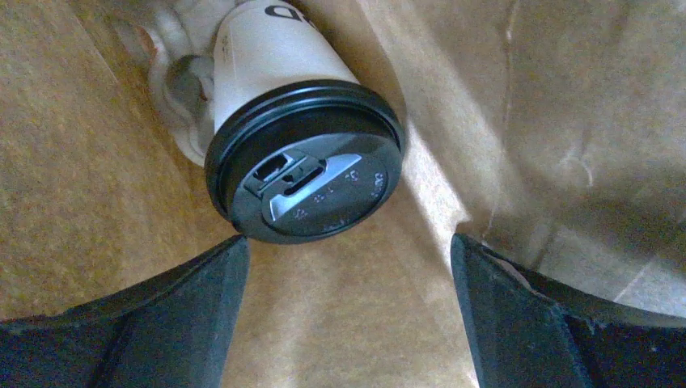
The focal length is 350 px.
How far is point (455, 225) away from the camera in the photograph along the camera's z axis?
143mm

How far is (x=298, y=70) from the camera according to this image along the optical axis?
124 mm

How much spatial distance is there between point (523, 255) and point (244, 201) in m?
0.099

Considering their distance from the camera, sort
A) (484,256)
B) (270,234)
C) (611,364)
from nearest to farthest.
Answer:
(611,364)
(484,256)
(270,234)

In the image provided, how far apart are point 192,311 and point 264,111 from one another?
63 millimetres

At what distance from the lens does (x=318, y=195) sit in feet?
0.415

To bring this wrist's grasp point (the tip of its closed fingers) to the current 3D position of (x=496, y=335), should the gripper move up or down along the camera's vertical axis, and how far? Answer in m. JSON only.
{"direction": "down", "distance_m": 0.021}

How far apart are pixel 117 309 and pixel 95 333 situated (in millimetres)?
13

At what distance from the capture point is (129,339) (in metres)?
0.069

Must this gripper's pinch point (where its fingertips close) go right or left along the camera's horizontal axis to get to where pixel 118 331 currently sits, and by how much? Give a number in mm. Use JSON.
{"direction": "left", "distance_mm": 42}

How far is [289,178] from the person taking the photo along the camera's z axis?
117mm

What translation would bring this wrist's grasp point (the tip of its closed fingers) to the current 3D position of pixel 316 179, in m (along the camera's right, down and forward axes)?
(-0.009, -0.024, -0.028)

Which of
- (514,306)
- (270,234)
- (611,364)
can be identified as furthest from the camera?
(270,234)

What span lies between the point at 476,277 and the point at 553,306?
0.132ft

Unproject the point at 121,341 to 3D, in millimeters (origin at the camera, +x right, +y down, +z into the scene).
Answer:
(-44, 28, 67)

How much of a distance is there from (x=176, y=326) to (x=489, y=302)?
8.6cm

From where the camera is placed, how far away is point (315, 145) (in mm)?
111

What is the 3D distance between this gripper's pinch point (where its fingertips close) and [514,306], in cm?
7.7

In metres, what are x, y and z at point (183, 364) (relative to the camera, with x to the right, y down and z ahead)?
(-0.044, 0.045, 0.092)

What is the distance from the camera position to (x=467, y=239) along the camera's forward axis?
5.01 inches

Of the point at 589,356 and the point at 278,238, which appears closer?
the point at 589,356

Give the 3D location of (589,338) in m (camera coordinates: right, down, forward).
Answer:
(0.042, 0.025, 0.060)

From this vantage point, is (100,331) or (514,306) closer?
(100,331)

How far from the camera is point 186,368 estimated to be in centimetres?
9.3

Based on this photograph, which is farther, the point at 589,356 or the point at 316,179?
the point at 316,179

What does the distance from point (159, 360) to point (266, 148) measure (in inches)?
2.50

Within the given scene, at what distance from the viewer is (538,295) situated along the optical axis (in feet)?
0.264
